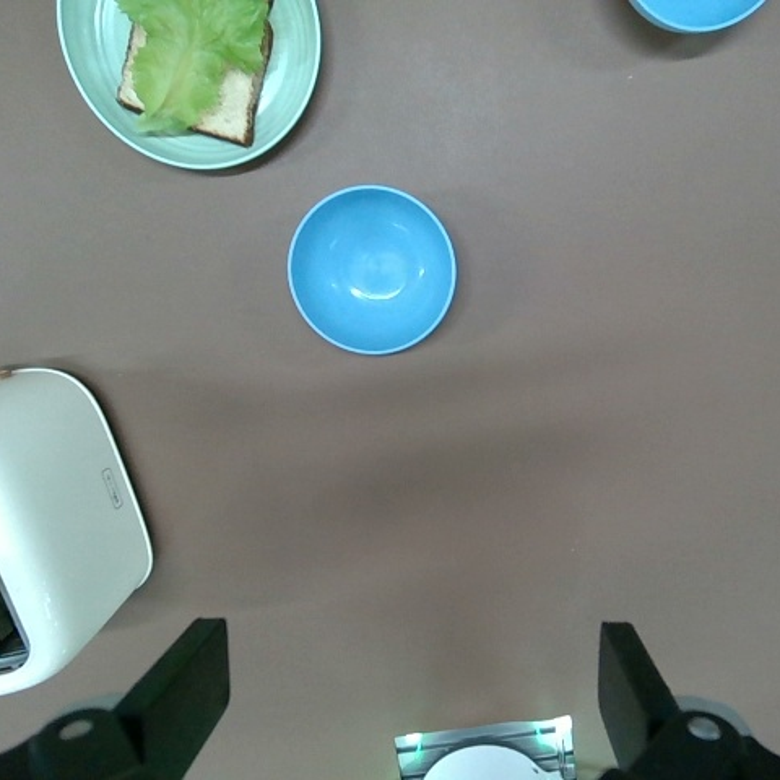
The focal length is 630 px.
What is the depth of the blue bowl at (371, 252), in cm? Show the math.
Physical size ≈ 13.7 cm
Opposite edges: (372, 186), (372, 353)
Size in pixels = 353 - 186 = 167 px
Depth = focal length × physical size / size in pixels = 630 × 13.7 / 167 = 51.7 cm
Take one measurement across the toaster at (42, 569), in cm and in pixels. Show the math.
Physical size ≈ 26.0 cm
Opposite edges: (42, 368), (42, 680)
Size in pixels = 680 - 368 = 312 px
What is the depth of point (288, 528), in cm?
62.3
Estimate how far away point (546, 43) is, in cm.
51.1
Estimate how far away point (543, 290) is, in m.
0.565
